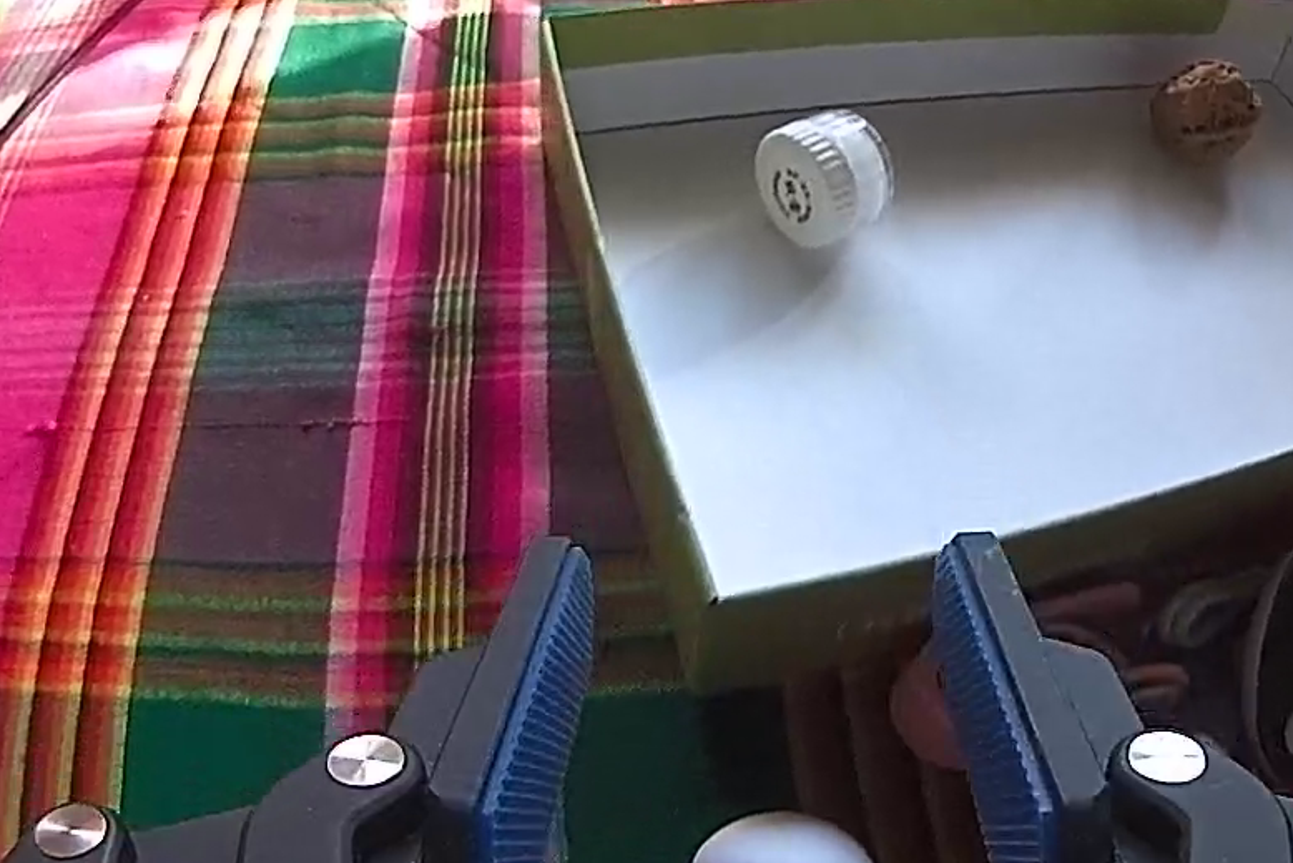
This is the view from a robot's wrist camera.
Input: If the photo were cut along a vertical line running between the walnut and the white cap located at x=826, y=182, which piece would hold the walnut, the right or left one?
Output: Right
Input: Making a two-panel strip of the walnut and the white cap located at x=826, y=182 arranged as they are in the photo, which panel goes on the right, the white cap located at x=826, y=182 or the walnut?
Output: The walnut
